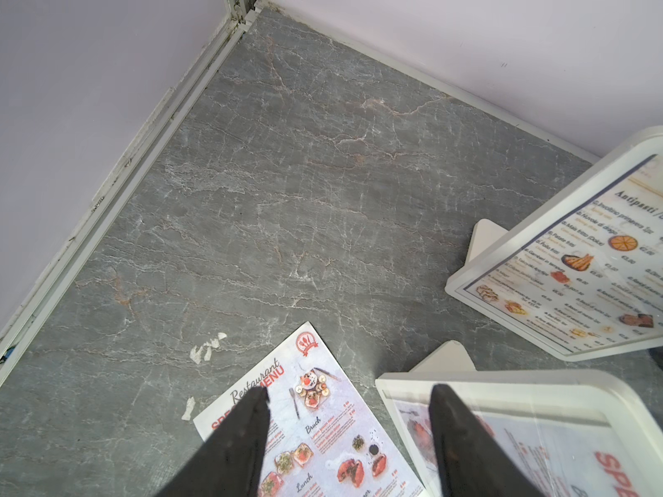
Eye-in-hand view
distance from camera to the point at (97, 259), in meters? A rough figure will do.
0.31

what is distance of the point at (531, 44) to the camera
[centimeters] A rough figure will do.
34

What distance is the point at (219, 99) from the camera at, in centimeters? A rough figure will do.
37

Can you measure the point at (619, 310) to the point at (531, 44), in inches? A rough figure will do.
12

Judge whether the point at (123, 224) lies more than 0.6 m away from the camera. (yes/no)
No.

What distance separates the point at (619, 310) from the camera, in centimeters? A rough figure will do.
24

